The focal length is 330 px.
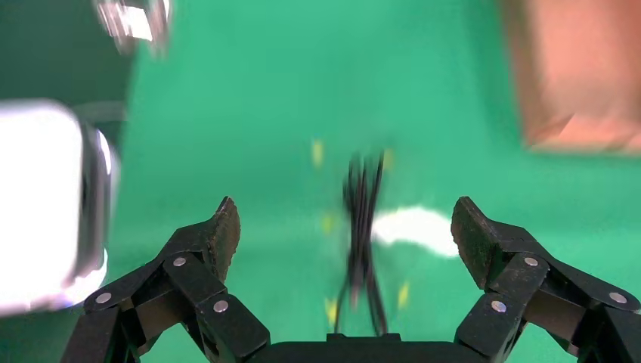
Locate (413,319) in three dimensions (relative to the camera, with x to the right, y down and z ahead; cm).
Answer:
(7.7, 11.4, 27.9)

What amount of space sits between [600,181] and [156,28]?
479 mm

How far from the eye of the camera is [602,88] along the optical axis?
0.366m

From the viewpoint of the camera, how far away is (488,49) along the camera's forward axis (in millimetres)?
368

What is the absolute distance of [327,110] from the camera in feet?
1.062

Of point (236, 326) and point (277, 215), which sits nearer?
point (236, 326)

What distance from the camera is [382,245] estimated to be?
0.293 metres

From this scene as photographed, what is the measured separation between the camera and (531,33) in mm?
346

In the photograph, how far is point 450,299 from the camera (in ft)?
0.942

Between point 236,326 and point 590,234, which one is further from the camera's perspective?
point 590,234

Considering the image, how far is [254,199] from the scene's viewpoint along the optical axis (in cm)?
29.2

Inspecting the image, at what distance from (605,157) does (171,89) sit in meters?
0.448

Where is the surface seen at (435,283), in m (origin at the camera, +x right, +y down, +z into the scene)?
(0.100, 0.086, 0.290)

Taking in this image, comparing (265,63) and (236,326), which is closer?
(236,326)

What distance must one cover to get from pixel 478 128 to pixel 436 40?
11.0 cm

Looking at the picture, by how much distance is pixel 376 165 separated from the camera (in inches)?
12.33

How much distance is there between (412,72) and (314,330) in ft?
0.885

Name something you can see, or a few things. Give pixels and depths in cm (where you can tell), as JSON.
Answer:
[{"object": "box", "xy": [582, 76], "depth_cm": 36.6}, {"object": "thin cable", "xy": [363, 227]}]
